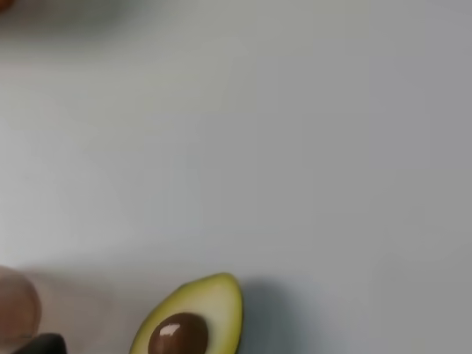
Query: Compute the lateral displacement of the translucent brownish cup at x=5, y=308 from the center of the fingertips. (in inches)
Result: left: 5.7
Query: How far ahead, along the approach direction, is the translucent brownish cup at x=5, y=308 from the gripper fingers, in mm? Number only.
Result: 161
